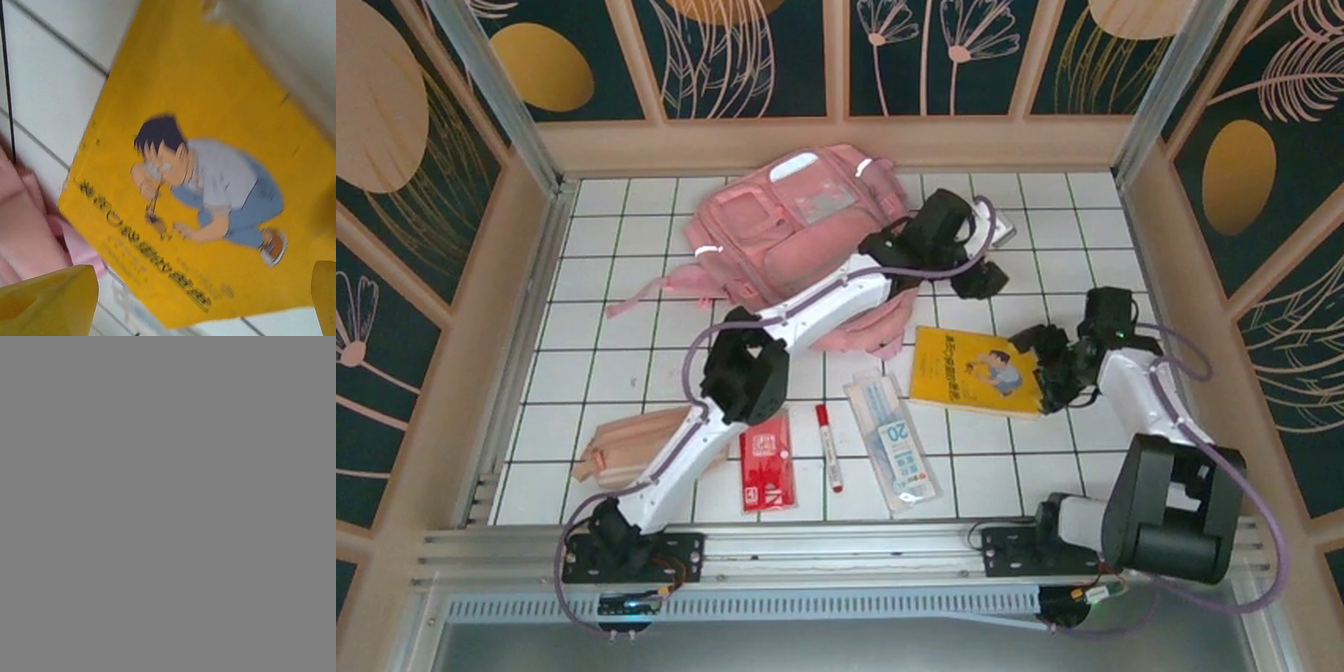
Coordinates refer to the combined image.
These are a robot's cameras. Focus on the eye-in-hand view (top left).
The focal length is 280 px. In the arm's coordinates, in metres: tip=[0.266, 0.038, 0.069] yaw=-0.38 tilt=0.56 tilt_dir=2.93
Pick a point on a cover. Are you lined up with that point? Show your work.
Cover: at (204, 185)
Going straight down, the gripper lands at: (257, 202)
Error right in the image: about -0.028 m
Error up in the image: about 0.000 m
Image right, in the arm's axes = (cos(yaw), sin(yaw)) = (cos(-0.38), sin(-0.38)) = (0.929, -0.371)
Image up, in the arm's axes = (-sin(yaw), cos(yaw)) = (0.371, 0.929)
Move = error right * image right + error up * image up = -0.028 * (0.929, -0.371) + 0.000 * (0.371, 0.929) = (-0.026, 0.010) m
Goal = tip + move = (0.266, 0.038) + (-0.026, 0.010) = (0.240, 0.048) m
Length of the move = sqrt((-0.026)^2 + 0.010^2) = 0.028 m
Lined up (within 0.02 m)? 0.028 >= 0.02, so no
